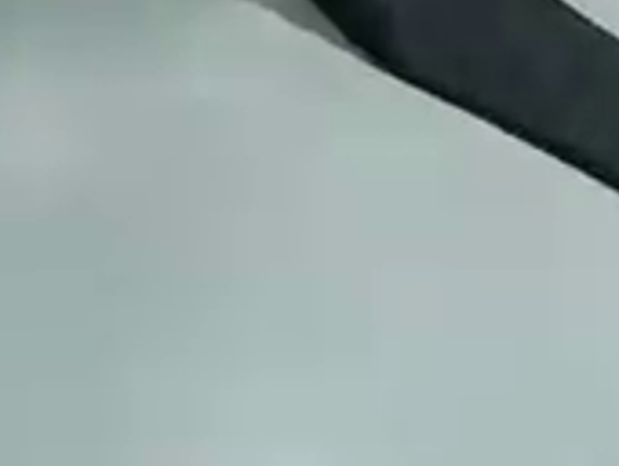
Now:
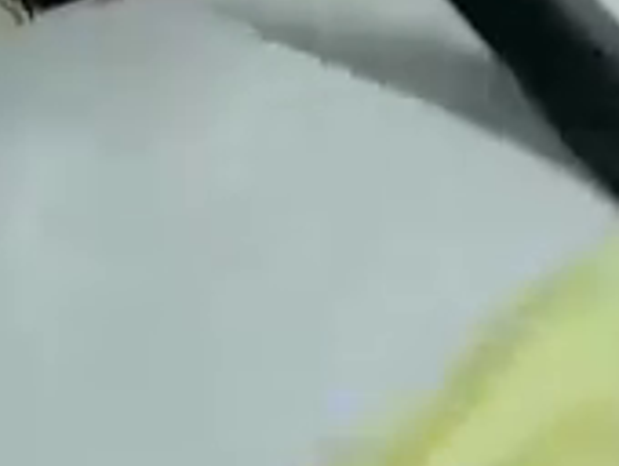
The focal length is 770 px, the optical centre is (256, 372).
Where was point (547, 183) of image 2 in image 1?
[584, 184]
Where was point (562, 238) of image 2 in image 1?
[600, 260]
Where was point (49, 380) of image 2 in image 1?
out of view
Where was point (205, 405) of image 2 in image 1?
[124, 454]
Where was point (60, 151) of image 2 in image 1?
out of view
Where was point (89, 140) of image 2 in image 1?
[34, 71]
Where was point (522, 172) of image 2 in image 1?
[554, 167]
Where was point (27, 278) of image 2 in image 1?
out of view
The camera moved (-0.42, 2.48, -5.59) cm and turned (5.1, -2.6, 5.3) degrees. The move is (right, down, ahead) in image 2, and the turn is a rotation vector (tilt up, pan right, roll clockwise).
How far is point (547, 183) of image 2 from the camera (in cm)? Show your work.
Match in image 1: (584, 184)
Lens distortion: too large to triangulate
Depth: about 28.9 cm
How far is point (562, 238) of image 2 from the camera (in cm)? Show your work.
Match in image 1: (600, 260)
Lens distortion: too large to triangulate
Depth: about 26.1 cm
